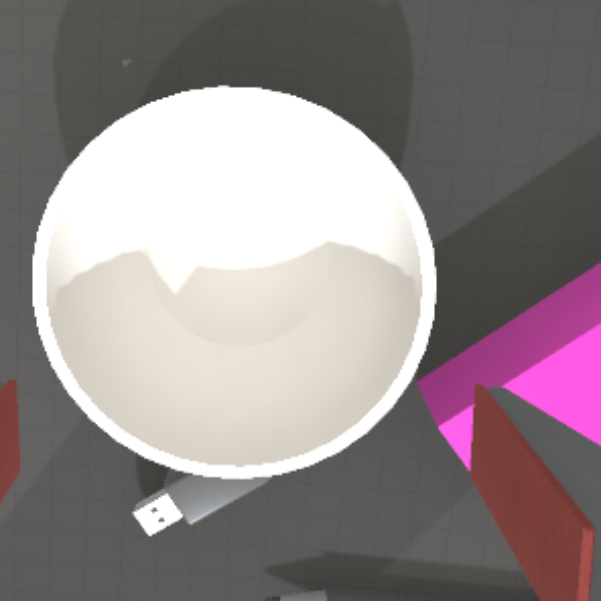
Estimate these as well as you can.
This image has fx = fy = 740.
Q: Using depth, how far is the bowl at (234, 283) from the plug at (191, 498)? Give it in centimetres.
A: 6 cm
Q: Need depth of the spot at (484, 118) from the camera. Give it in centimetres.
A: 19 cm
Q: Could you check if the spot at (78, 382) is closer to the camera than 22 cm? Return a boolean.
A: True
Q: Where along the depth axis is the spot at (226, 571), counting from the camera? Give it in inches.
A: 9 in
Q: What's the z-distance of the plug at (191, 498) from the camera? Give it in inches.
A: 8 in
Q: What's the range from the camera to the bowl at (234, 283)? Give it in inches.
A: 8 in
